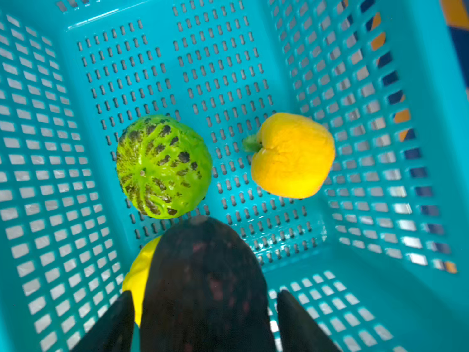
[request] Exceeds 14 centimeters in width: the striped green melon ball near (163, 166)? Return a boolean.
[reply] False
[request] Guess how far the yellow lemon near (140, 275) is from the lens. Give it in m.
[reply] 0.153 meters.
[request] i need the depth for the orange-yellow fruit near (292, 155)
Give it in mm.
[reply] 130 millimeters.
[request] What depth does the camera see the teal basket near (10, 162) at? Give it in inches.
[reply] 5.2 inches.
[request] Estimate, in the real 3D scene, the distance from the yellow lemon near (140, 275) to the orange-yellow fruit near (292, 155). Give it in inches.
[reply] 5.1 inches.
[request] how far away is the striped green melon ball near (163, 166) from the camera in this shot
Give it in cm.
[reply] 13.4 centimeters.
